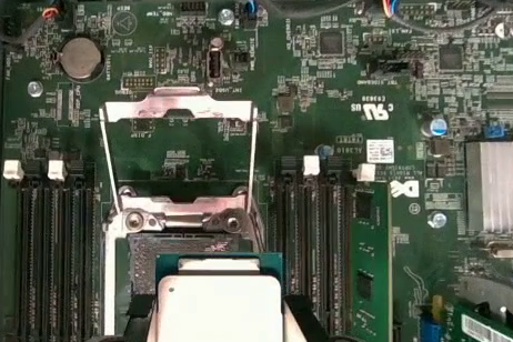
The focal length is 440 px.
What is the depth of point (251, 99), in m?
0.218
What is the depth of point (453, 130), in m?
0.212
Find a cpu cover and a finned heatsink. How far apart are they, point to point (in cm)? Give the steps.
Cpu cover: at (224, 109), depth ≈ 21.4 cm
Finned heatsink: at (504, 184), depth ≈ 19.8 cm
Difference in the image plane ≈ 13.1 cm
Depth difference = 21.4 − 19.8 = 1.6 cm
Total distance = √(difference in the image plane² + depth difference²) = √(13.1² + 1.6²) = 13.2 cm
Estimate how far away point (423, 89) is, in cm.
21.3
